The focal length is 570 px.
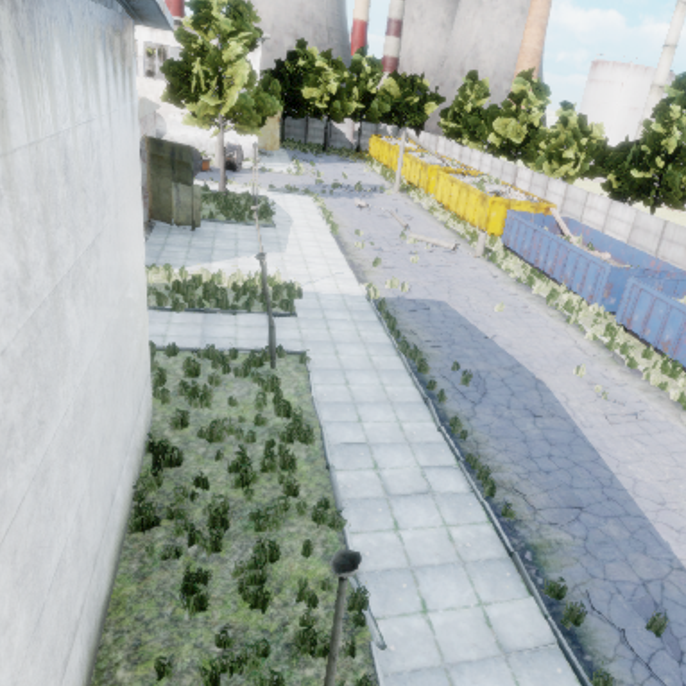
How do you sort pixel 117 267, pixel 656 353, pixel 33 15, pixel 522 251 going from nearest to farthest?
pixel 33 15
pixel 117 267
pixel 656 353
pixel 522 251

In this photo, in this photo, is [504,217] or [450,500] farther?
[504,217]

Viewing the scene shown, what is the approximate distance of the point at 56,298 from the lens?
20.9 feet

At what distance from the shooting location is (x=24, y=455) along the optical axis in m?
5.44

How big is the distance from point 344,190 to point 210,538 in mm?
39584

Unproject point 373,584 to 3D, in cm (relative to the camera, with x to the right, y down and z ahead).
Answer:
(57, 417, 972)

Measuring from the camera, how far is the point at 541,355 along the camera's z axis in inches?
782

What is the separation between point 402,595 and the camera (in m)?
9.52

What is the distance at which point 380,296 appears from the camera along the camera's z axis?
23.9 meters

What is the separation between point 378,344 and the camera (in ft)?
63.2

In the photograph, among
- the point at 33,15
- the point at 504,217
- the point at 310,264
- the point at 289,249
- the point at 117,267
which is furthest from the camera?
the point at 504,217

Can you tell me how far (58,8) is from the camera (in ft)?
21.0

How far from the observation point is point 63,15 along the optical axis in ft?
21.6

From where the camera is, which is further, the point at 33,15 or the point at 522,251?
the point at 522,251

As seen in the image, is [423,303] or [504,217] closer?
[423,303]

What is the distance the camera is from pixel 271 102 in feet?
116

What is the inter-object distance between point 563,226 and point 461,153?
30.7 meters

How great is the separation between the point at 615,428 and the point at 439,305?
9.95 metres

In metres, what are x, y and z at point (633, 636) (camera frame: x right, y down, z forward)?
(4.91, 4.98, 8.82)

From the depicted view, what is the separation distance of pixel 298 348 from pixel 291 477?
7.06m

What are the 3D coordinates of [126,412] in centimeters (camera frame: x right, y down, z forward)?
(-359, 122, 1046)

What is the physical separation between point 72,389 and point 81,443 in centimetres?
80

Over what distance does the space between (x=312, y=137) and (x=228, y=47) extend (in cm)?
4262
